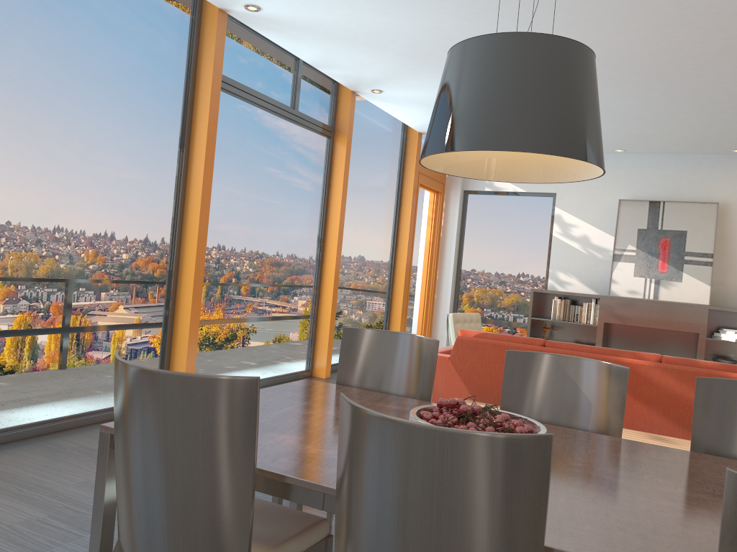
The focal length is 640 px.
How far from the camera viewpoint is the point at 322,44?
5.56m

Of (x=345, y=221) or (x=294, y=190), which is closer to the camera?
(x=294, y=190)

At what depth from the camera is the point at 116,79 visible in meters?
4.37

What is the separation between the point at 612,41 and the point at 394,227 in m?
4.28

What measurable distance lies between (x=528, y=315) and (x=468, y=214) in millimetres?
2008

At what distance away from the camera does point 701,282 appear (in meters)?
8.10

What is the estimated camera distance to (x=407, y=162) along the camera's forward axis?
8.73 metres

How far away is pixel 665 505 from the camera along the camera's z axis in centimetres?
165

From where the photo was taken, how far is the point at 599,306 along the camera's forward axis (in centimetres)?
829

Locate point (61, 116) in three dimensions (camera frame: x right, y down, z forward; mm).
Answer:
(-1932, -973, 4017)

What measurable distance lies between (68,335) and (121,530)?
2.85m

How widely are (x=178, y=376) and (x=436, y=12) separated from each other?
391 cm

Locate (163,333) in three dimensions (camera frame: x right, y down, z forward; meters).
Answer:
(-1.60, 0.49, 4.96)

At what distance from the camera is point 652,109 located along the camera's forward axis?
6.59 metres

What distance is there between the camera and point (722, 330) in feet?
25.5

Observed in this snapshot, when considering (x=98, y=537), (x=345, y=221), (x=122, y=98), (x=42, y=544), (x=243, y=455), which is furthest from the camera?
(x=345, y=221)

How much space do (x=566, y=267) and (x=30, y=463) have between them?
7413 millimetres

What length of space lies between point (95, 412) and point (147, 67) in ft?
8.13

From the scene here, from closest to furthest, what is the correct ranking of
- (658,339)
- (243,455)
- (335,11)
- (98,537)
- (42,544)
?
(243,455)
(98,537)
(42,544)
(335,11)
(658,339)

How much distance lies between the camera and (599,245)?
353 inches

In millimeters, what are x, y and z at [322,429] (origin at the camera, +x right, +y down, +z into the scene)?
(-150, 521, 2089)

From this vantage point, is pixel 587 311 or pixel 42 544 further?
pixel 587 311

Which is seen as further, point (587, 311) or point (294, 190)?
point (587, 311)
